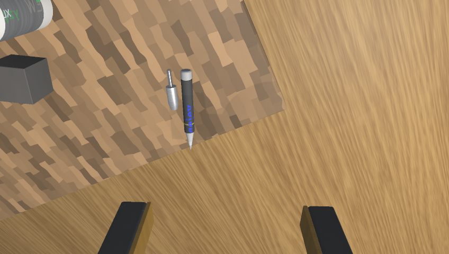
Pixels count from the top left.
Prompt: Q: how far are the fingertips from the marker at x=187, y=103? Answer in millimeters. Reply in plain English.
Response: I'd put it at 184 millimetres.

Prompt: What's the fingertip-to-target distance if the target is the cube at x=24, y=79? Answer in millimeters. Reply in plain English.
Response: Roughly 247 millimetres.

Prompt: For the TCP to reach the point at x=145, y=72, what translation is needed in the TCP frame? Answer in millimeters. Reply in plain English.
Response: You'd move 88 millimetres left, 5 millimetres up and 189 millimetres forward.

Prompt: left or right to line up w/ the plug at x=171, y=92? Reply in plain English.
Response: Going by the photo, left.

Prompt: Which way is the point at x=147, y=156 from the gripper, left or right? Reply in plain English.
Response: The point at x=147, y=156? left.

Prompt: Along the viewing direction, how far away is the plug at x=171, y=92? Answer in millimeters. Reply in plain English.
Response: About 298 millimetres from the camera.

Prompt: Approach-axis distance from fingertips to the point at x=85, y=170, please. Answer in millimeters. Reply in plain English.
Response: That'd be 191 millimetres.

